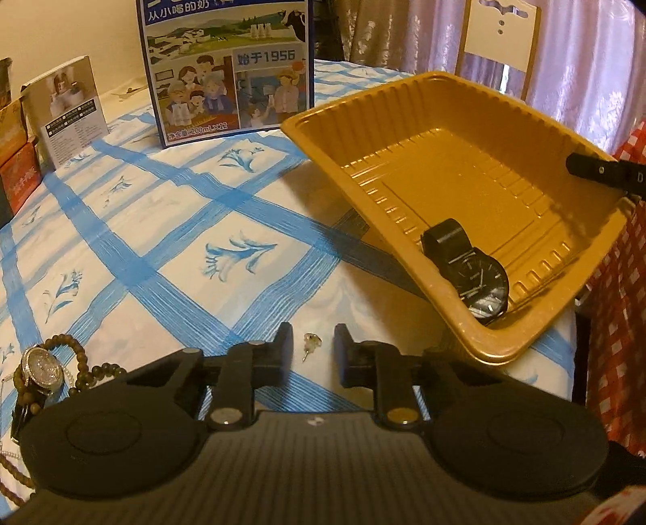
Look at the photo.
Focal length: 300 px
Tell me the distance between the gold plastic tray @ (404, 87) and the blue-checked tablecloth @ (161, 242). Answer in a sentence.
=> The direct distance between the gold plastic tray @ (404, 87) and the blue-checked tablecloth @ (161, 242) works out to 29.0 centimeters.
Work out how far the small silver stud earring @ (311, 343) is from the camera's viewpoint. Answer in a sentence.
=> The camera's distance to the small silver stud earring @ (311, 343) comes out to 16.9 centimeters.
Is the blue milk carton @ (225, 69) further away from the camera than the gold plastic tray @ (404, 87)? (yes/no)
=> yes
Please tell me whether the blue-checked tablecloth @ (161, 242) or the spot at (548, 96) is farther from the camera. Answer in a sentence.
=> As for the blue-checked tablecloth @ (161, 242) and the spot at (548, 96), the farther away is the spot at (548, 96).
What's the depth to the spot at (198, 43)? Answer in a sentence.
=> The camera's distance to the spot at (198, 43) comes out to 29.1 centimeters.
